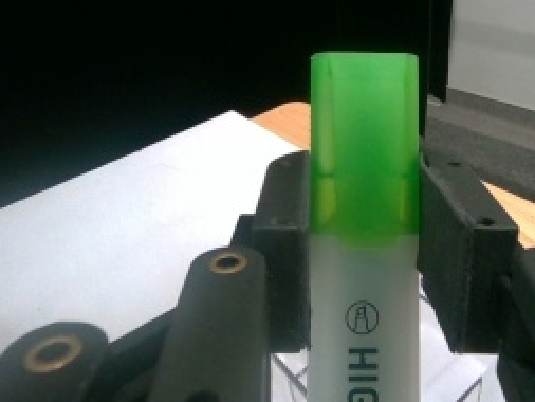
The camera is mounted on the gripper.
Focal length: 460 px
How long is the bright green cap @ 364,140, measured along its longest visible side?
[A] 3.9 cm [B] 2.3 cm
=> A
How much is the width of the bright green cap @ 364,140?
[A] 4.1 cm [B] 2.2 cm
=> B
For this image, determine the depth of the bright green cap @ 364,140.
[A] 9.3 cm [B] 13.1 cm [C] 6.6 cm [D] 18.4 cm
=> A
